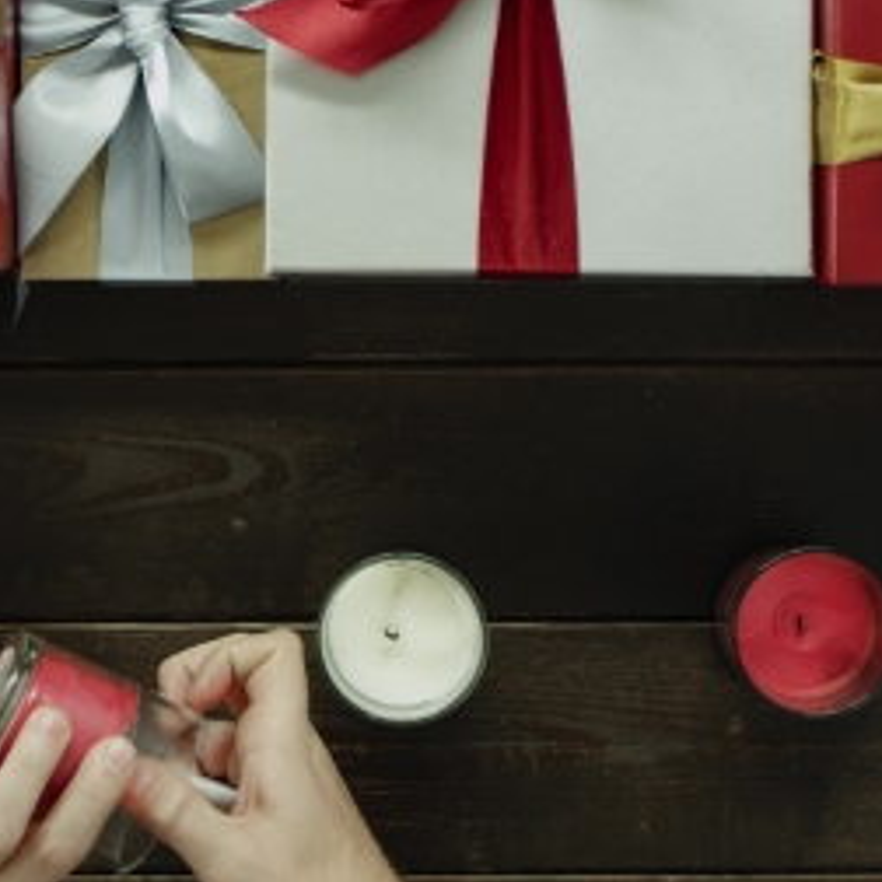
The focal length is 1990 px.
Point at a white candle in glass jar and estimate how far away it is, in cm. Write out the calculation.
Pixel: (404, 638)
Edge pixels: (369, 561), (435, 715)
Span in the image = √((435 − 369)² + (715 − 561)²) = 168 px
Physical span ≈ 6.9 cm
Depth = focal length × physical span ÷ span in the image = 1990 × 6.9 ÷ 168 = 81.7 cm
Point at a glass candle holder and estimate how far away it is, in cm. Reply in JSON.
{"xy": [89, 726], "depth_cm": 69.0}
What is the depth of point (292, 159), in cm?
73.3
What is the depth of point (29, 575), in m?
0.88
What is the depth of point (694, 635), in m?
0.88
